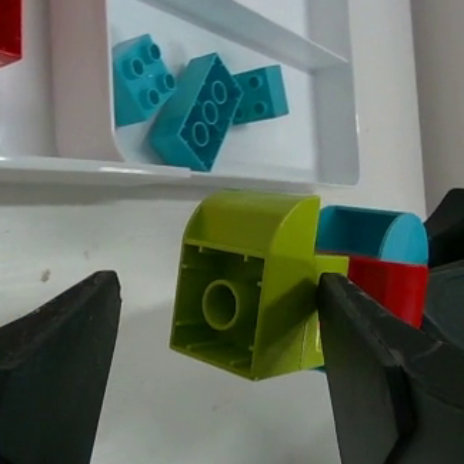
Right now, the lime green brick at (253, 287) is 0.8 cm from the gripper tips.
